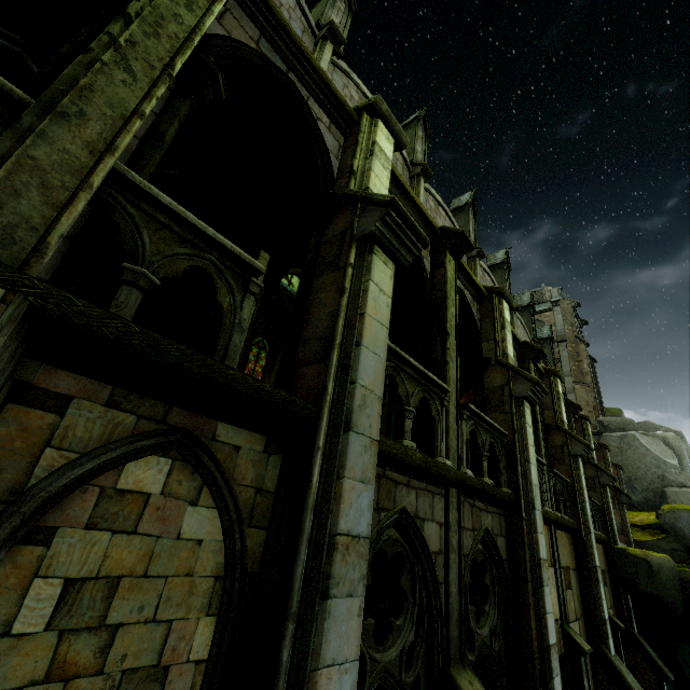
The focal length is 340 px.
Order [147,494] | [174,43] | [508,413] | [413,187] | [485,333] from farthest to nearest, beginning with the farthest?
1. [413,187]
2. [485,333]
3. [508,413]
4. [174,43]
5. [147,494]

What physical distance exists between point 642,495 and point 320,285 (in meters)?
32.1

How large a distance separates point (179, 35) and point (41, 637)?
4.83 metres

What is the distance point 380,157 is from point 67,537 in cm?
594

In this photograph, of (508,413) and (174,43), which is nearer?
(174,43)

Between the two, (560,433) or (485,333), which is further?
(560,433)

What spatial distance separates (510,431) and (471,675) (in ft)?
15.1

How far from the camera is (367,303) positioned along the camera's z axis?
3975mm

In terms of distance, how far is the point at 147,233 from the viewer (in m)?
2.88

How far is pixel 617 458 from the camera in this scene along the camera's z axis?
26.8 metres

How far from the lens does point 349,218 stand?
4.75 m

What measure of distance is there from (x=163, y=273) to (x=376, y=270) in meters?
2.39

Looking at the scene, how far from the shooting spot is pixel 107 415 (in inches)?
91.3

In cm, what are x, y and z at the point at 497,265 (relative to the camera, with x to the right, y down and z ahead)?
(1085, -564, 2455)

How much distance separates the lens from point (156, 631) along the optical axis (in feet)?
7.50

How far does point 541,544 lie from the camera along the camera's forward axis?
22.7 ft

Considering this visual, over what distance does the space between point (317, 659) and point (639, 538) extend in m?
25.3

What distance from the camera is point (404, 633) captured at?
166 inches

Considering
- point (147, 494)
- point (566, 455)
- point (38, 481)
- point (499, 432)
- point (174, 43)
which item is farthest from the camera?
point (566, 455)

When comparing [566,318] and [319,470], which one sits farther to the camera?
[566,318]

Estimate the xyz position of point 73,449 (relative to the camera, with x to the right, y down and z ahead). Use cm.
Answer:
(-169, 65, 215)

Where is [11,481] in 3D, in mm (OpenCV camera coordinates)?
(-1854, 758, 1917)

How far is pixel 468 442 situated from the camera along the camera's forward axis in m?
14.4
